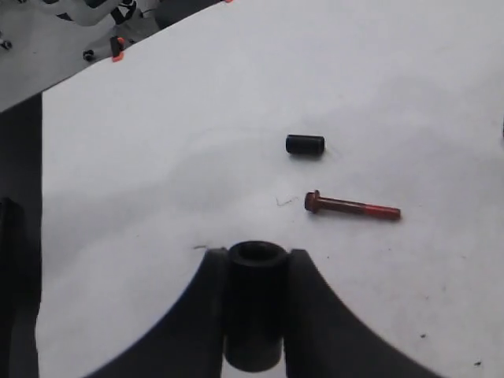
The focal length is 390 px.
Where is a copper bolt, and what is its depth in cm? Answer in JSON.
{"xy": [316, 202], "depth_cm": 31.5}
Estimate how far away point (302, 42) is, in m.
0.465
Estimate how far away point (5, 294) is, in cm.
36.3
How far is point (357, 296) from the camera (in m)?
0.271
